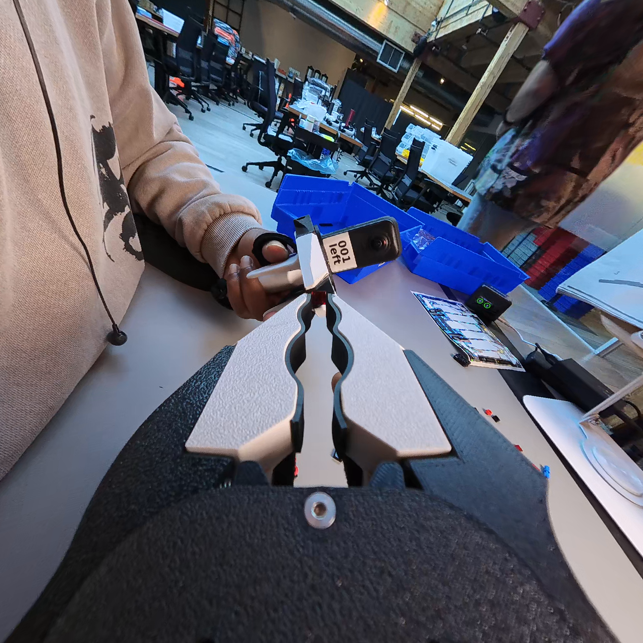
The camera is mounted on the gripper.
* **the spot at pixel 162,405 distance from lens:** 75 millimeters.
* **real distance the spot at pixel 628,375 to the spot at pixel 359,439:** 4448 millimeters.
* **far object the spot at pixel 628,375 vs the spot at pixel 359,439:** The spot at pixel 628,375.
